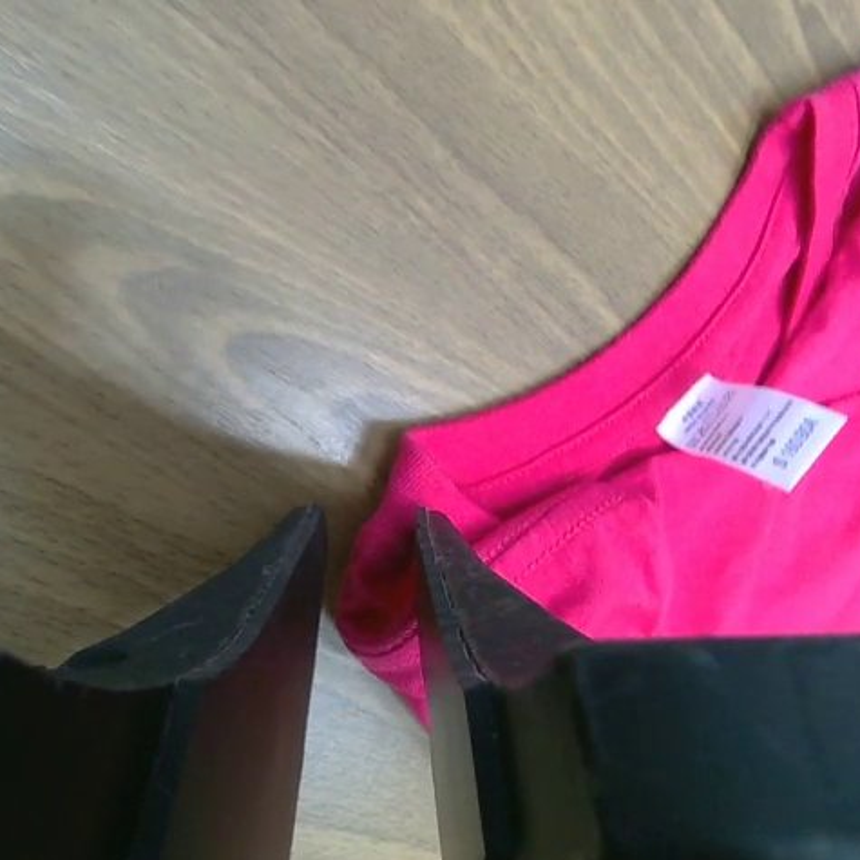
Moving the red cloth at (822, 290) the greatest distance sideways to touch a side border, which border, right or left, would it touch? left
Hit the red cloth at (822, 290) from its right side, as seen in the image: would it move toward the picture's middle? yes
